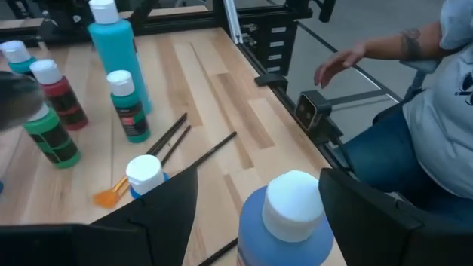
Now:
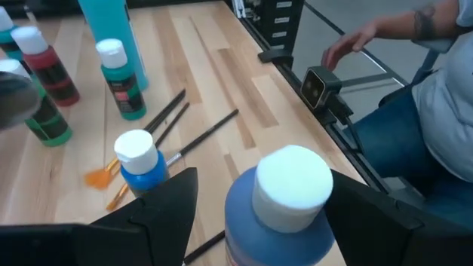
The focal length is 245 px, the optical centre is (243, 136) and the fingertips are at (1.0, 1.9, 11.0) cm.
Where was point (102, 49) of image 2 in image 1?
[113, 79]
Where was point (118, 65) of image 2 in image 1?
[126, 93]
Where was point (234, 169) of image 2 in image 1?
[234, 189]
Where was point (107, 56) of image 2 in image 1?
[117, 86]
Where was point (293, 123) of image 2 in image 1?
[287, 143]
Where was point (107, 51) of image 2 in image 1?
[117, 81]
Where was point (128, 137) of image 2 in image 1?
[139, 162]
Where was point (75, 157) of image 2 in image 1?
[84, 178]
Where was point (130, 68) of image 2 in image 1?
[137, 96]
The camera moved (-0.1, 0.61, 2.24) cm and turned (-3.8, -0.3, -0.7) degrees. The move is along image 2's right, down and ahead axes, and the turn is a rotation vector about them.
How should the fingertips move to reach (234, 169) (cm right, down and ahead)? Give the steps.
Match in image 1: (234, 189)
Lens distortion: small
With the camera's turn undone = (234, 189) rotated by (3.8, 0.3, 0.7) degrees = (235, 172)
Shift in y = 172 − 169 = 3 px, too small to triangulate
Depth ≈ 28.1 cm
Right of the camera = (x − centre x) × depth ÷ focal length = (234 − 243) × 28.1 ÷ 245 = -1.0 cm
Down from the camera = (y − centre y) × depth ÷ focal length = (169 − 136) × 28.1 ÷ 245 = 3.8 cm
From the fingertips = (right, down, depth) − fingertips = (-1.0, 3.8, 28.1) − (1.0, 1.9, 11.0) = (-2.0, 1.9, 17.1) cm
If I closed now, would that point be between the fingertips? no
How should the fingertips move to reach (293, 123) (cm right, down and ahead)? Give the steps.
Match in image 1: (287, 143)
Lens distortion: small
With the camera's turn undone = (287, 143) rotated by (3.8, 0.3, 0.7) degrees = (288, 127)
Shift in x = 288 − 293 = -5 px, too small to triangulate
Depth ≈ 33.6 cm
Right of the camera = (x − centre x) × depth ÷ focal length = (293 − 243) × 33.6 ÷ 245 = 6.9 cm
Down from the camera = (y − centre y) × depth ÷ focal length = (123 − 136) × 33.6 ÷ 245 = -1.8 cm
From the fingertips = (right, down, depth) − fingertips = (6.9, -1.8, 33.6) − (1.0, 1.9, 11.0) = (5.9, -3.7, 22.6) cm
If I closed now, would that point be between the fingertips? no
